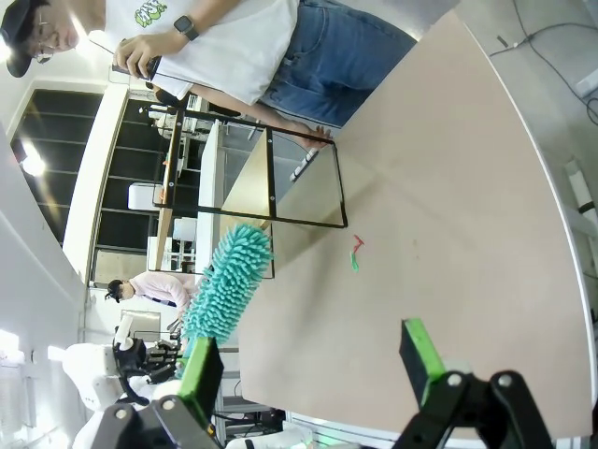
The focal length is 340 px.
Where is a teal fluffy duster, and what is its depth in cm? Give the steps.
Position in the image: (241, 257)
Edge pixels: (202, 280), (247, 304)
Span in the image = √((247 − 202)² + (304 − 280)²) = 51 px
Real span ≈ 9.9 cm
Depth = focal length × real span / span in the image = 340 × 9.9 / 51 = 66.0 cm
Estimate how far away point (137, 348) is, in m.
0.66
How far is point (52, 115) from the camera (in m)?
5.26
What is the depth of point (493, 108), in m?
0.35
